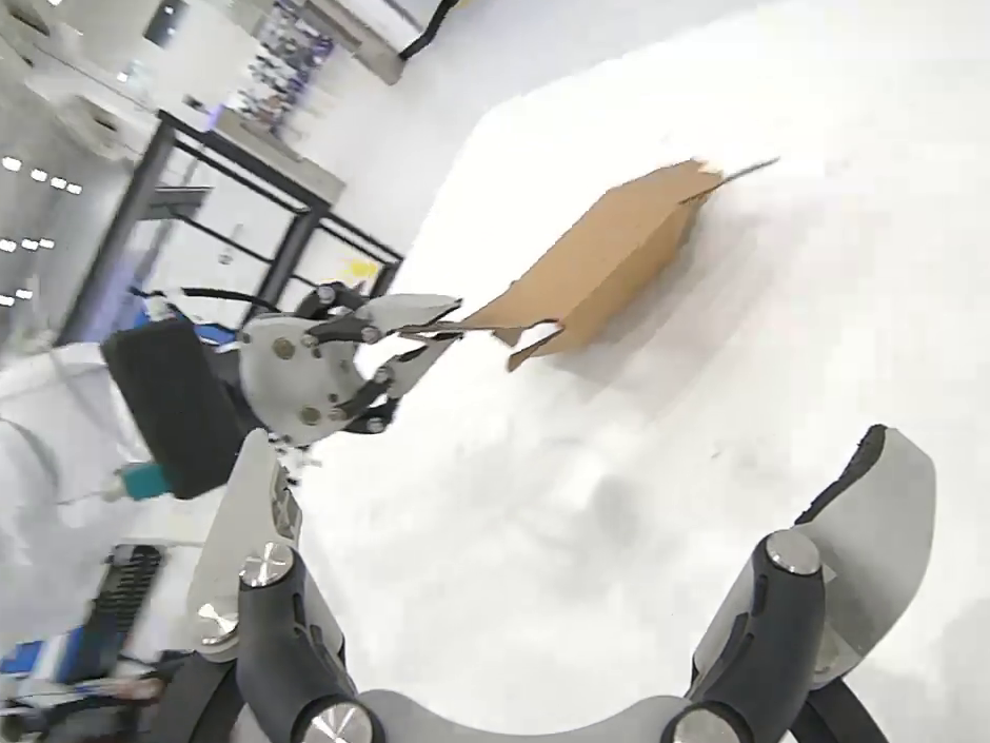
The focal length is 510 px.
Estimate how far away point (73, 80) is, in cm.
387.1
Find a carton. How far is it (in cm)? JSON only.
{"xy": [601, 265], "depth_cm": 29.5}
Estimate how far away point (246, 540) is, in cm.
9.8
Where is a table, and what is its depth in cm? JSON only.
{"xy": [953, 298], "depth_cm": 19.8}
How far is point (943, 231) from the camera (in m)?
0.209
